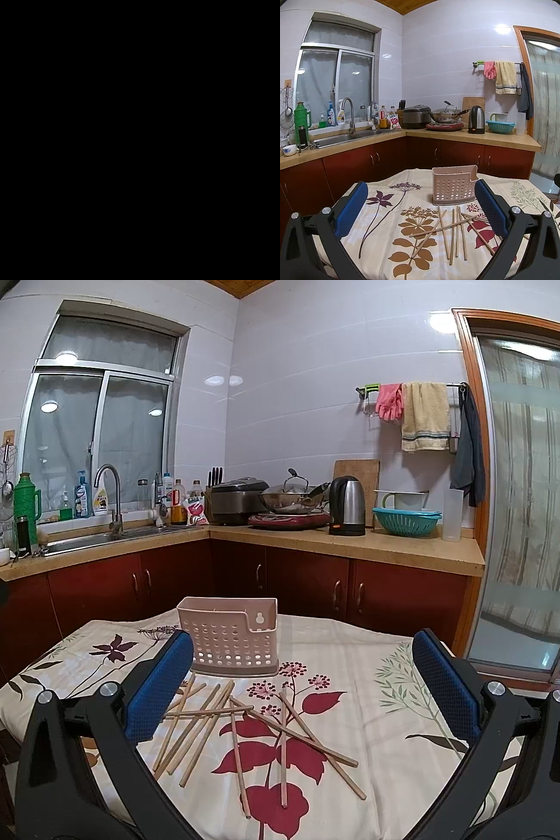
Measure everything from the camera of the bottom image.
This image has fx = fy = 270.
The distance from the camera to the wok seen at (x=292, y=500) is 1179mm.
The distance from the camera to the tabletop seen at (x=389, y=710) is 369mm.
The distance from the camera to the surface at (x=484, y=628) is 1210mm.
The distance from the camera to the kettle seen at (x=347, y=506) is 964mm.
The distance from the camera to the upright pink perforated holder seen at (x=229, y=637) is 466mm.
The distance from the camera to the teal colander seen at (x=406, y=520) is 940mm.
